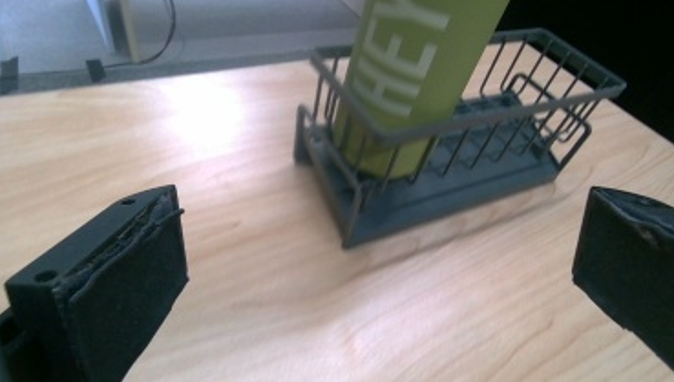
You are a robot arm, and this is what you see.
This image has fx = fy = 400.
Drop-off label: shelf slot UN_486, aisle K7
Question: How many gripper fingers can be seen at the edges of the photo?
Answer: There are two gripper fingers in view.

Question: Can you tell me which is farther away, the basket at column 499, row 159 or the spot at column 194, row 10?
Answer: The spot at column 194, row 10.

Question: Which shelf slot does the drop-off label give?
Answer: Shelf slot UN_486

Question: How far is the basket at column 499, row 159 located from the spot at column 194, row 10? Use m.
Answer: Roughly 1.895 m.

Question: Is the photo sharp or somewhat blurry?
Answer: The photo is somewhat blurry.

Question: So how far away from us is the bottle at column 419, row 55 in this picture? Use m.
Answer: Roughly 0.196 m.

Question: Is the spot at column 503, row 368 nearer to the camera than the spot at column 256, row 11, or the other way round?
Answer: The spot at column 503, row 368.

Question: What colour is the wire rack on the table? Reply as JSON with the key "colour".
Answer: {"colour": "dark grey"}

